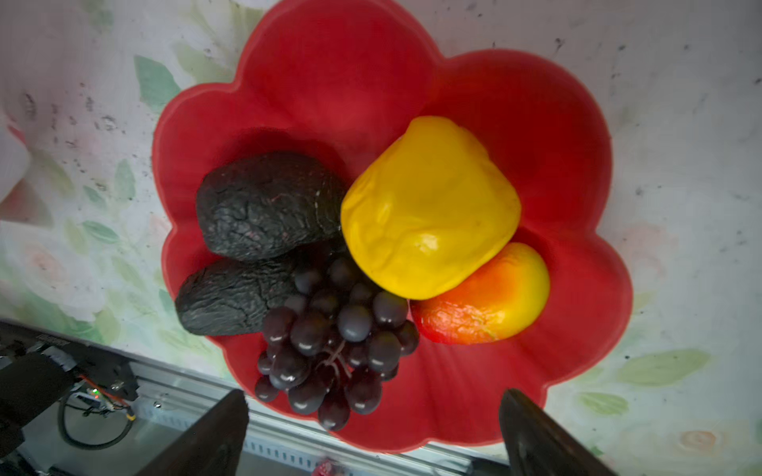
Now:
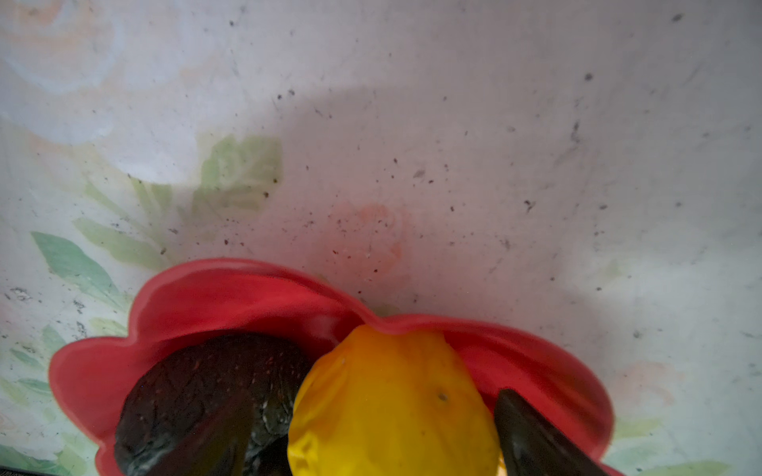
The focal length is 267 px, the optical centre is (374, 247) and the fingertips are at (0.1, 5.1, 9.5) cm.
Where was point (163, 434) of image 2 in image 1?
[241, 181]
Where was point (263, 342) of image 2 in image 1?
[316, 161]
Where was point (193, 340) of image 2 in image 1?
[261, 147]
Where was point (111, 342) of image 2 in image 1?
[219, 88]
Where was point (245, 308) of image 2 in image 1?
[309, 115]
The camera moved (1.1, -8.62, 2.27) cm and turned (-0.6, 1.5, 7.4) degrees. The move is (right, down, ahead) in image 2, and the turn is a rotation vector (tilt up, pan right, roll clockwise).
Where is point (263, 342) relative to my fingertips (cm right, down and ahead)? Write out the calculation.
Same point in image 1: (316, 161)
Lens distortion: small
With the camera's turn undone = (316, 161) rotated by (0.6, -1.5, -7.4) degrees = (298, 166)
Parallax in y = 166 − 342 = -176 px
Pixels from centre = 166 − 247 = -81 px
Depth = (focal length × move down − pixels from centre × move ahead) ÷ parallax = (267 × (-8.62) − (-81) × 2.27) ÷ (-176) = (-2301.54 − (-183.87)) ÷ (-176) = -2117.67 ÷ (-176) = 12.0 cm
Right of the camera ≈ -5.0 cm
Down from the camera ≈ 4.0 cm
From the fingertips = (right, down, depth) − fingertips = (-5.0, 4.0, 12.0) − (0.1, 5.1, 9.5) = (-5.1, -1.1, 2.5) cm
Between the fingers? no
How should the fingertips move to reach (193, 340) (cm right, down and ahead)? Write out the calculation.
Same point in image 1: (261, 147)
Lens distortion: small
With the camera's turn undone = (261, 147) rotated by (0.6, -1.5, -7.4) degrees = (240, 159)
Parallax in y = 159 − 340 = -181 px
Pixels from centre = 159 − 247 = -88 px
Depth = (focal length × move down − pixels from centre × move ahead) ÷ parallax = (267 × (-8.62) − (-88) × 2.27) ÷ (-181) = (-2301.54 − (-199.76)) ÷ (-181) = -2101.78 ÷ (-181) = 11.6 cm
Right of the camera ≈ -7.9 cm
Down from the camera ≈ 3.8 cm
From the fingertips = (right, down, depth) − fingertips = (-7.9, 3.8, 11.6) − (0.1, 5.1, 9.5) = (-8.0, -1.3, 2.1) cm
Between the fingers? no
